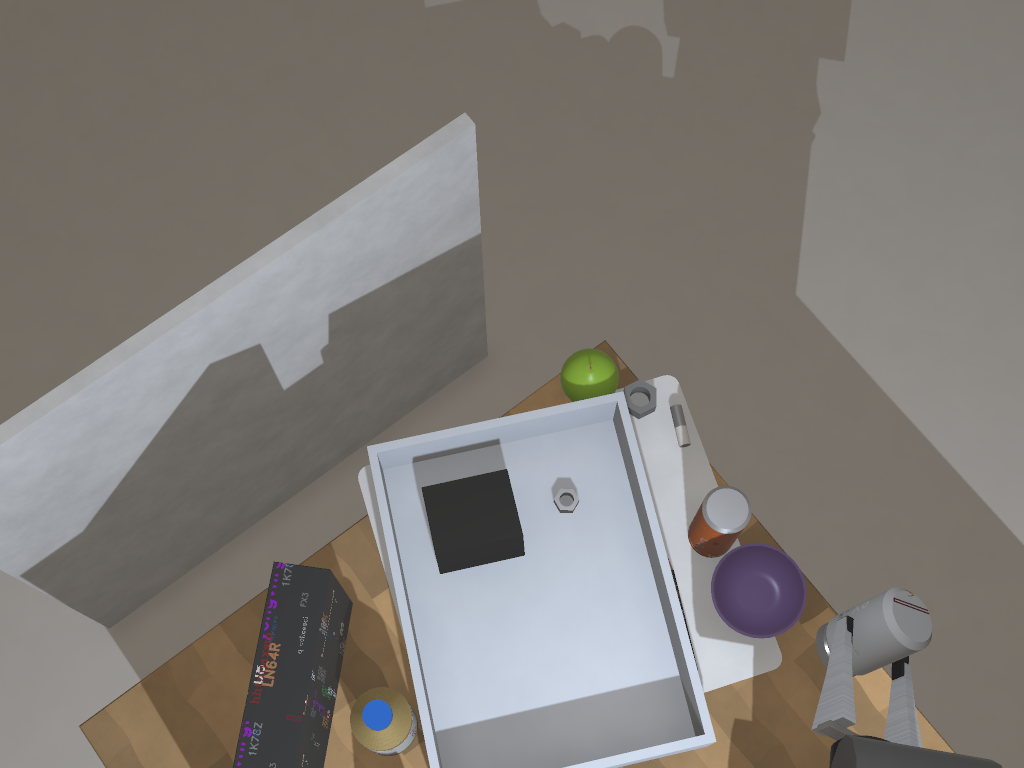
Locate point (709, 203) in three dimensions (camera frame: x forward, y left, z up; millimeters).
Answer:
(2435, -358, 327)

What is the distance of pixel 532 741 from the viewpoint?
148.6 cm

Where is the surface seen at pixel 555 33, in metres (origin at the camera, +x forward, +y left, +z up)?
(2.553, -0.083, 0.666)

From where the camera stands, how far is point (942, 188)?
2444 millimetres

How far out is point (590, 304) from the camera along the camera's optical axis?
7.779 ft

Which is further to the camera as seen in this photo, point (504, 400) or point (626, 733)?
point (504, 400)

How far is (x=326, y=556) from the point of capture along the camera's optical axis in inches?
61.33

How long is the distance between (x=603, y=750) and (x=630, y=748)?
30mm

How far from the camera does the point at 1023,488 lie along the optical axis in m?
2.260

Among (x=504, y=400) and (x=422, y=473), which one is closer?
(x=422, y=473)

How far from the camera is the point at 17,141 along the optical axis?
97.62 inches

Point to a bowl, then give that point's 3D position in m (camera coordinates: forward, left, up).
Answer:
(758, 590), at (1.540, -0.283, -0.237)

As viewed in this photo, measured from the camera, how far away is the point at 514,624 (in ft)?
5.015

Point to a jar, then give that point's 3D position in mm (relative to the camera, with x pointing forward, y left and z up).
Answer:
[881, 630], at (1234, -340, -226)

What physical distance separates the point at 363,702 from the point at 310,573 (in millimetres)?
157

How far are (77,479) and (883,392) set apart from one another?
53.28 inches

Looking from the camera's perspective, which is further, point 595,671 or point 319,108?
point 319,108

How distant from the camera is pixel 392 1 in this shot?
2.577 meters

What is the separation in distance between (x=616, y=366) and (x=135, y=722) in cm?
68.1
